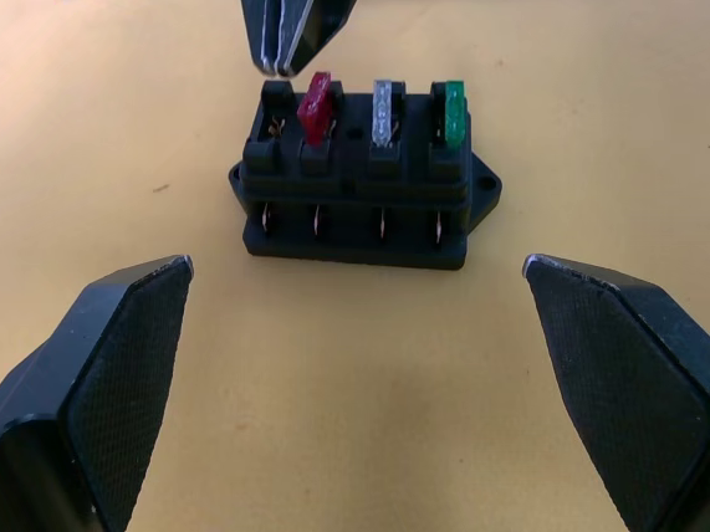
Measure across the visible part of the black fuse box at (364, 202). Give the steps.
True span ≈ 4.8 cm
Edges: (364, 262), (365, 93)
Apparent span = sqrt((365 - 364)^2 + (262 - 93)^2) = 169 px
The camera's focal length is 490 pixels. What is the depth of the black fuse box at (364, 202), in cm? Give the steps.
Depth = focal length * true span / apparent span = 490 * 4.8 / 169 = 13.9 cm
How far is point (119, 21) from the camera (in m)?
0.23
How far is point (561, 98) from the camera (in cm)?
16.5
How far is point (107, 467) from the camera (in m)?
0.07
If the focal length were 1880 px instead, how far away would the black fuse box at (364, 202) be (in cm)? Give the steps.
Depth = focal length * true span / apparent span = 1880 * 4.8 / 169 = 53.4 cm
